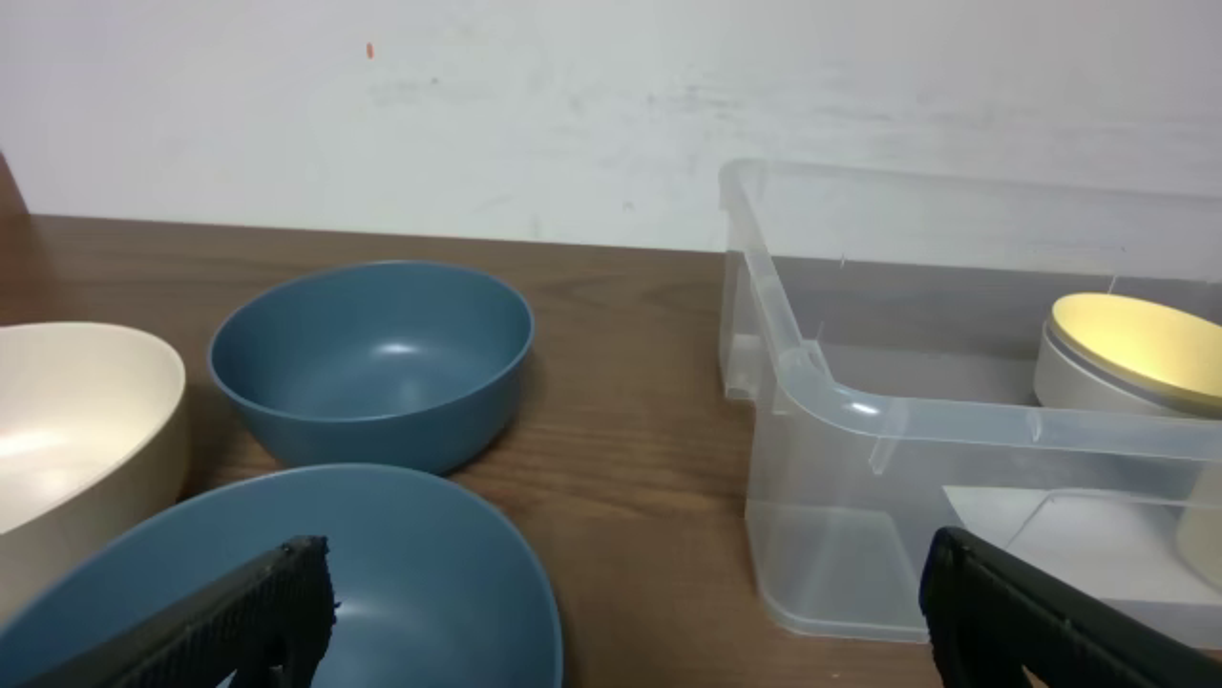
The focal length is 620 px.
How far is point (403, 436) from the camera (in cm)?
28.6
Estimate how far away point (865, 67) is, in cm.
52.5
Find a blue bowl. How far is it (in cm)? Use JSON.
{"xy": [367, 360], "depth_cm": 40.4}
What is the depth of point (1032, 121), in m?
0.546
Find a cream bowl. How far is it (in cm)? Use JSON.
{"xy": [90, 373], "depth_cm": 32.2}
